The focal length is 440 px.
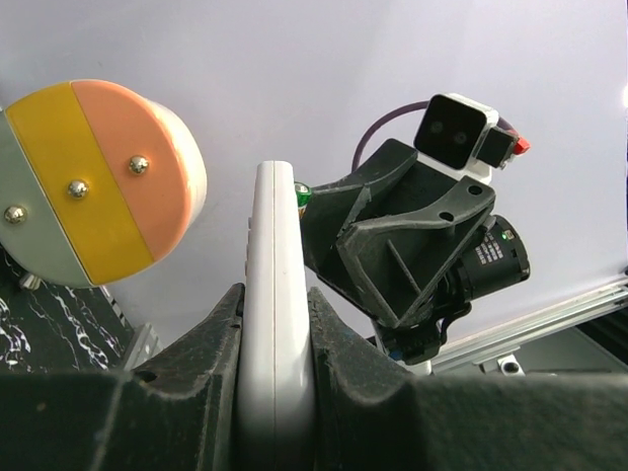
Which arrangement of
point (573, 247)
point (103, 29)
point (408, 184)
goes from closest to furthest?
point (408, 184)
point (103, 29)
point (573, 247)

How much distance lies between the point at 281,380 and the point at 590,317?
1.030 meters

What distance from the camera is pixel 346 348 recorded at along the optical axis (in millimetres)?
93

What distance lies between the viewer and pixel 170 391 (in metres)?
0.064

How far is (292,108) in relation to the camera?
71.9 centimetres

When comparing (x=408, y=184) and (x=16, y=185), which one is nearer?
(x=408, y=184)

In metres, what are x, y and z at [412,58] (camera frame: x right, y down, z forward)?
(0.156, -0.282, 0.710)

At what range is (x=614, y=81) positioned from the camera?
0.762 meters

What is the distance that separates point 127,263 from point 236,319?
43.9 cm

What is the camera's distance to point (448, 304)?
0.367m

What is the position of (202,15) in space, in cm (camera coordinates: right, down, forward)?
(-17.2, -33.7, 66.0)

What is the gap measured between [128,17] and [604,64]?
768 mm

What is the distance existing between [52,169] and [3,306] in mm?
169

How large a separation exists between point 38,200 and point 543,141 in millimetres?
785

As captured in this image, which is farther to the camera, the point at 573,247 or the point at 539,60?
the point at 573,247

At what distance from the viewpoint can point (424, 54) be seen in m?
0.709

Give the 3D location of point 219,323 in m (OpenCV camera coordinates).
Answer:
(-0.024, 0.022, 0.107)

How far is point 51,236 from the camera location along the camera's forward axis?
0.482 metres

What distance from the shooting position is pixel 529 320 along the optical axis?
0.920 meters

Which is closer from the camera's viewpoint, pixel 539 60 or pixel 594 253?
pixel 539 60

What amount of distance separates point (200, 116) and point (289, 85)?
0.154 m

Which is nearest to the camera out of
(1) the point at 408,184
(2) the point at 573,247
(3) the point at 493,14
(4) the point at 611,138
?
(1) the point at 408,184

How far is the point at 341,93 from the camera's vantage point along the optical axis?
71.9 cm
